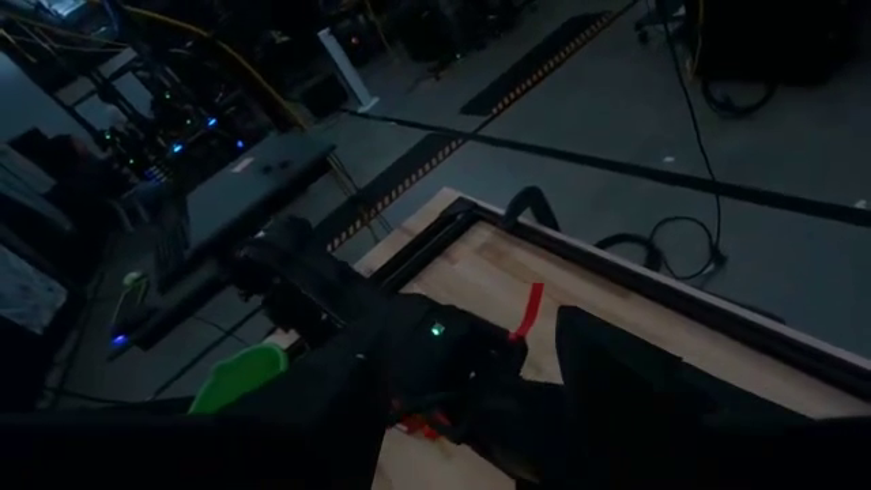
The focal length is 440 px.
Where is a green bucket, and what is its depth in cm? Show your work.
Location: (242, 373)
Opposite edges: (193, 401), (281, 349)
Span in pixels = sqrt((281 - 193)^2 + (401 - 349)^2) = 102 px
Physical span: about 14.6 cm
Distance = focal length * physical span / span in pixels = 440 * 14.6 / 102 = 63.0 cm
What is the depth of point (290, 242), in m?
0.401
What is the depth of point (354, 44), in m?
5.311
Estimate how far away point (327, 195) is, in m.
3.632
